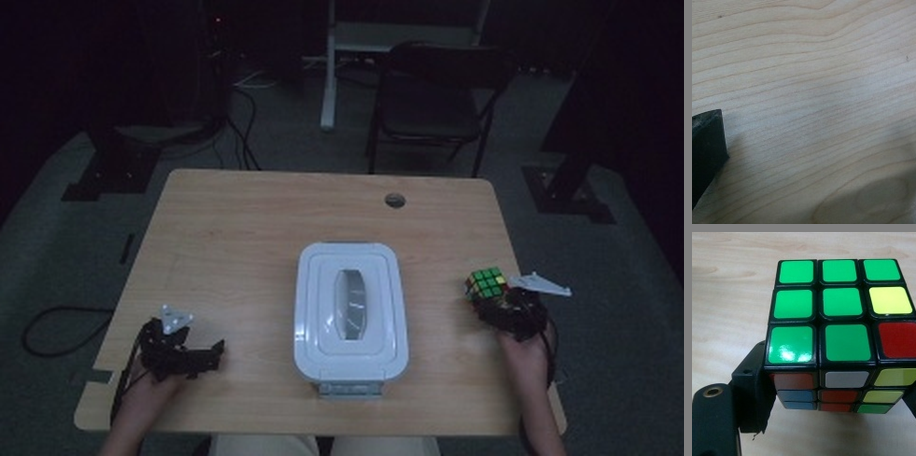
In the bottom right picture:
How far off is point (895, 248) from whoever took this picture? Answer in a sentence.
Along the camera's viewing axis, point (895, 248) is 23.2 cm out.
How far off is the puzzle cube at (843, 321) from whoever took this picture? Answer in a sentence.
The puzzle cube at (843, 321) is at a depth of 7.2 cm.
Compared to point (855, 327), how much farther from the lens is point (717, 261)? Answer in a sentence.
From the camera, point (717, 261) is more distant than point (855, 327) by 18.4 cm.
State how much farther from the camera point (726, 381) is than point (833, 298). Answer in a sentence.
The depth of point (726, 381) exceeds that of point (833, 298) by 8.1 cm.
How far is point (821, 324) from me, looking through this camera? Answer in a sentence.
Point (821, 324) lies at roughly 7.3 cm from the camera.
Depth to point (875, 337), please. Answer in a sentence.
From the viewpoint of this photo, point (875, 337) is 6.7 cm away.
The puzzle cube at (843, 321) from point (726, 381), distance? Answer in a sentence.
distance from the puzzle cube at (843, 321) to point (726, 381) is roughly 12.0 cm
